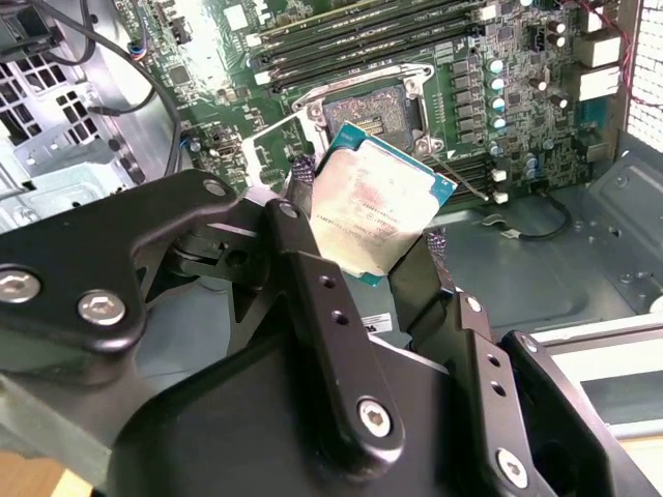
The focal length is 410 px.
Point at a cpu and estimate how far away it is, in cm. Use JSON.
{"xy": [378, 202], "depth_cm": 14.0}
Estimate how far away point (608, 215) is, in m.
0.261
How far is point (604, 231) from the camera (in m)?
0.266
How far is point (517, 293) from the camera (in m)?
0.260
